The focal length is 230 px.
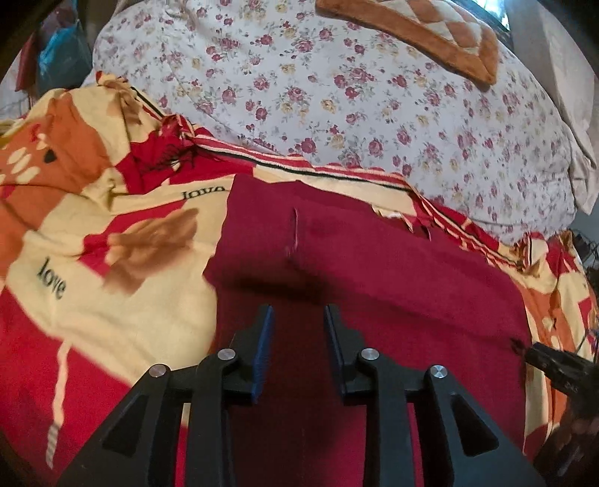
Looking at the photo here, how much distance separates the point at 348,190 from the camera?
343 mm

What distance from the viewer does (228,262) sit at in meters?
0.170

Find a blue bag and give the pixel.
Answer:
(60, 56)

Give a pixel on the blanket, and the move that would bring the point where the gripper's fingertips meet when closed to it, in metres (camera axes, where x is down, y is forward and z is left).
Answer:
[112, 299], offset (0.005, 0.010, 0.154)

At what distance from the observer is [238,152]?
12.55 inches

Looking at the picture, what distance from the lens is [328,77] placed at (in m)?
0.306

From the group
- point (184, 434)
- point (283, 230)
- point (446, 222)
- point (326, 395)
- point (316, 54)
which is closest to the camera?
point (184, 434)

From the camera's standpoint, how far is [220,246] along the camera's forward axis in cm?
17.6

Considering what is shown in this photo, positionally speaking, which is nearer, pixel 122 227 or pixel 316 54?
pixel 122 227

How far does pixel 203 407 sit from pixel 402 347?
6.46 inches

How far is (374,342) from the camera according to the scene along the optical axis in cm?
16.4

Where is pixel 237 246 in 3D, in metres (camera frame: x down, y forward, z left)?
(-0.004, 0.176, 0.049)

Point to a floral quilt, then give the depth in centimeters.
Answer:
(337, 93), 31.4 centimeters

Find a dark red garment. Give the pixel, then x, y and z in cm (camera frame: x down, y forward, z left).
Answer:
(374, 262), at (1.0, 20.4, -6.9)

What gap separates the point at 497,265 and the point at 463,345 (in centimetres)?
34.0

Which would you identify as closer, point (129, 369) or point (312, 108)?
point (129, 369)

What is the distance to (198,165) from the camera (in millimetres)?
309

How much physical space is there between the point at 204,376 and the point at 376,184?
36.4 centimetres

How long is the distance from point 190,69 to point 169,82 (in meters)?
0.046

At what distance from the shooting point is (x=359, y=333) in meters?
0.090

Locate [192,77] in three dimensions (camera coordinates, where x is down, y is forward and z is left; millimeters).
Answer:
(-309, 290, 190)
